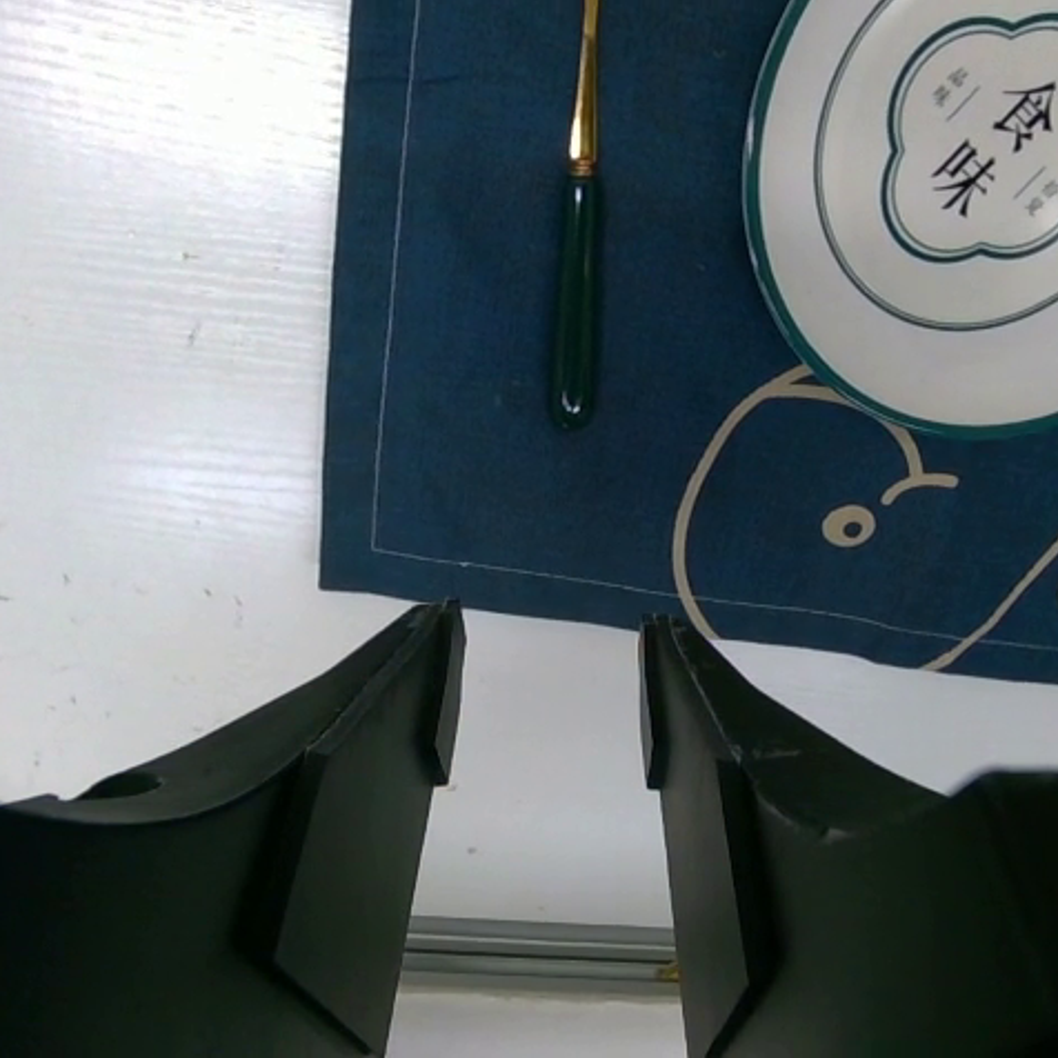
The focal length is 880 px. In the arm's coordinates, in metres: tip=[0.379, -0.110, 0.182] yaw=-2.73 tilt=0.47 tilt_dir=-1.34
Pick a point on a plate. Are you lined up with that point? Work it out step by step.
Plate: at (1012, 192)
Where the gripper would land: (521, 382)
Offset right in the image ≈ 0.160 m
Offset up in the image ≈ 0.062 m
Image right, in the arm's axes = (cos(yaw), sin(yaw)) = (cos(-2.73), sin(-2.73)) = (-0.916, -0.400)
Image up, in the arm's axes = (-sin(yaw), cos(yaw)) = (0.400, -0.916)
Move = offset right * image right + offset up * image up = 0.160 * (-0.916, -0.400) + 0.062 * (0.400, -0.916) = (-0.122, -0.121) m
Goal = tip + move = (0.379, -0.110) + (-0.122, -0.121) = (0.257, -0.231) m
Length of the move = sqrt((-0.122)^2 + (-0.121)^2) = 0.172 m
Lined up (within 0.02 m)? 0.172 >= 0.02, so no
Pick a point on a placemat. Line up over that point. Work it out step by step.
Placemat: at (725, 496)
Where the gripper would land: (521, 382)
Offset right in the image ≈ 0.074 m
Offset up in the image ≈ -0.044 m
Image right, in the arm's axes = (cos(yaw), sin(yaw)) = (cos(-2.73), sin(-2.73)) = (-0.916, -0.400)
Image up, in the arm's axes = (-sin(yaw), cos(yaw)) = (0.400, -0.916)
Move = offset right * image right + offset up * image up = 0.074 * (-0.916, -0.400) + (-0.044) * (0.400, -0.916) = (-0.085, 0.011) m
Goal = tip + move = (0.379, -0.110) + (-0.085, 0.011) = (0.294, -0.099) m
Length of the move = sqrt((-0.085)^2 + 0.011^2) = 0.086 m
Already lined up (within 0.02 m)? 0.086 >= 0.02, so no
